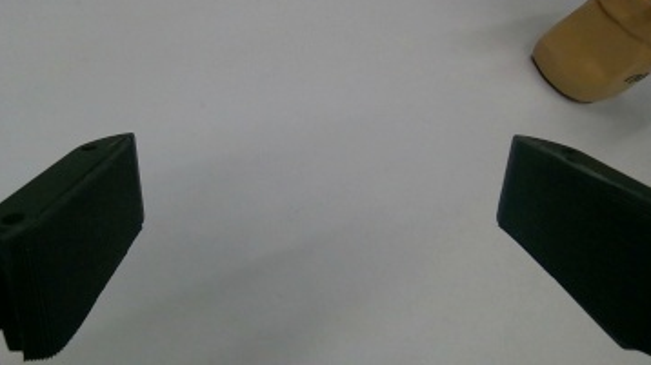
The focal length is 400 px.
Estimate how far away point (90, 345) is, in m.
0.145
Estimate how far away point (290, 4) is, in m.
0.279
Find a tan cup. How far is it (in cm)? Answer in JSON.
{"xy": [608, 42], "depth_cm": 26.8}
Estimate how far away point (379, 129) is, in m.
0.238
